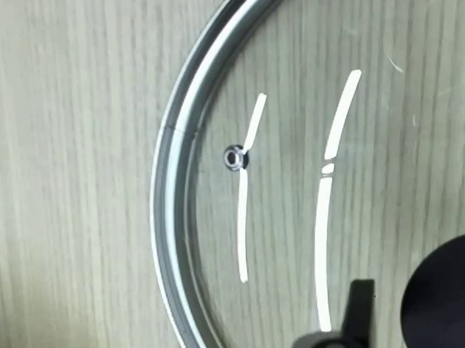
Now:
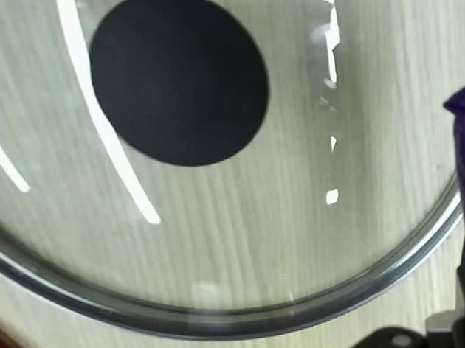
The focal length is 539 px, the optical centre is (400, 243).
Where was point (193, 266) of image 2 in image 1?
out of view
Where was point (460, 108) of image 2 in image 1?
moved
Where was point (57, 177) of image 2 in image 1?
[301, 328]
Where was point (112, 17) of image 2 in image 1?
[445, 248]
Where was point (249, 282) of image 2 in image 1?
out of view
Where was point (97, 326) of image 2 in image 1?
out of view
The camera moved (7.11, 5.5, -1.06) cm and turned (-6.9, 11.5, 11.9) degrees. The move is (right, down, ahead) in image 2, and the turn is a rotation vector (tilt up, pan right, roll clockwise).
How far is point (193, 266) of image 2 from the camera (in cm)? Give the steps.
Same point in image 1: out of view, so can't triangulate
Depth by eye ≈ 28.2 cm
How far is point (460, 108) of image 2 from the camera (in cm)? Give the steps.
Same point in image 1: it moved, so can't triangulate
Depth by eye ≈ 13.3 cm
